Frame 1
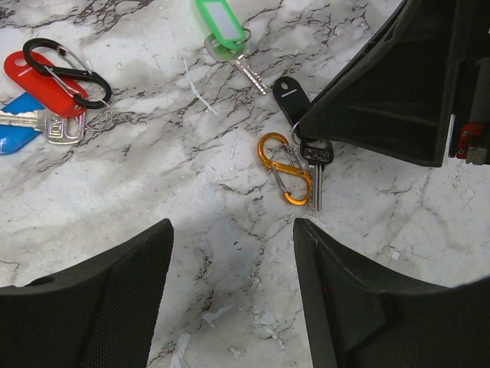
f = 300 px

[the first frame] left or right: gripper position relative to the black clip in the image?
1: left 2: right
2: right
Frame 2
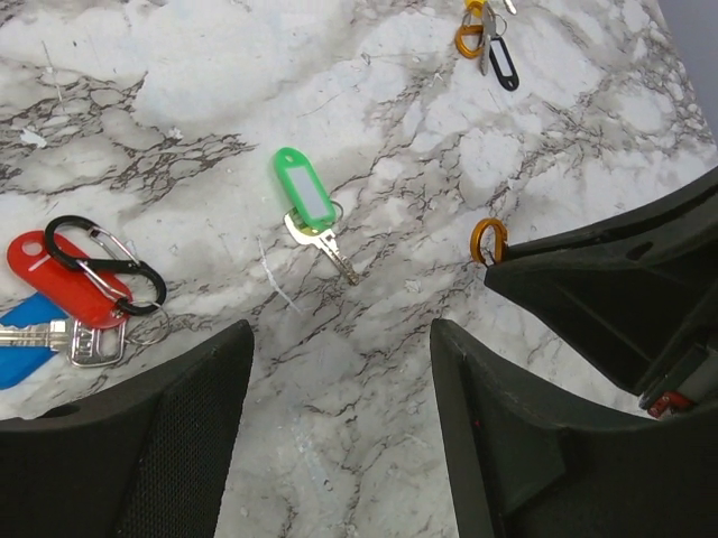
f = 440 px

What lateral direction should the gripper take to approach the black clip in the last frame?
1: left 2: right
1: left
